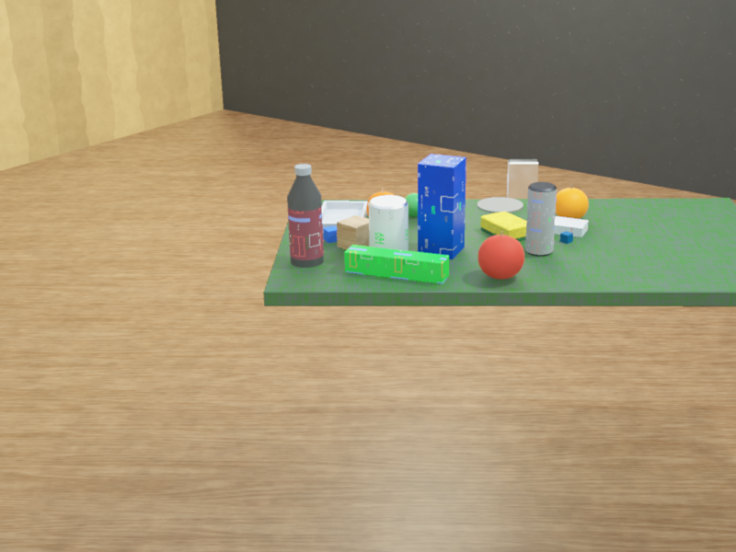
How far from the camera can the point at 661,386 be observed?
2776 millimetres

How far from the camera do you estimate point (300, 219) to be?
72.81 inches

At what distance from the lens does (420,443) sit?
8.302ft

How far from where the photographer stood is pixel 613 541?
2159 millimetres

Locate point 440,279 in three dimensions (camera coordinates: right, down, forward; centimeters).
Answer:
(12.9, 0.6, 179.8)

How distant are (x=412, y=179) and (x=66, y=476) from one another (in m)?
2.52

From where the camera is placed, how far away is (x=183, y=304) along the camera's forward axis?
3347 millimetres

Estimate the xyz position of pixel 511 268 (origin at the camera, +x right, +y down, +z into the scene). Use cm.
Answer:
(25.4, -1.4, 177.9)

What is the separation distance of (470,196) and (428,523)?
232.0 cm

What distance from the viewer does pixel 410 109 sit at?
201.47 inches

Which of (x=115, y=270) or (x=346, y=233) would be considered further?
(x=115, y=270)

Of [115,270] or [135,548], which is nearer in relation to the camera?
[135,548]

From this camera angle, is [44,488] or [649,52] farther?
[649,52]

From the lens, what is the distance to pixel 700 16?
408.5 centimetres

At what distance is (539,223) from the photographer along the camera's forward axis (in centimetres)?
188.7

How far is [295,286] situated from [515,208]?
1.961 feet

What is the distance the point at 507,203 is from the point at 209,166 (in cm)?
289.2
